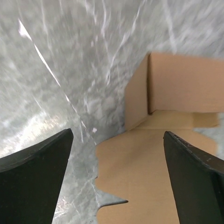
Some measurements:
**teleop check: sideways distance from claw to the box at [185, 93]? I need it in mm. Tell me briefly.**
I'd say 60mm to the right.

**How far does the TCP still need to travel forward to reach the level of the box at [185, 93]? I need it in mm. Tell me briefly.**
Looks like 37mm.

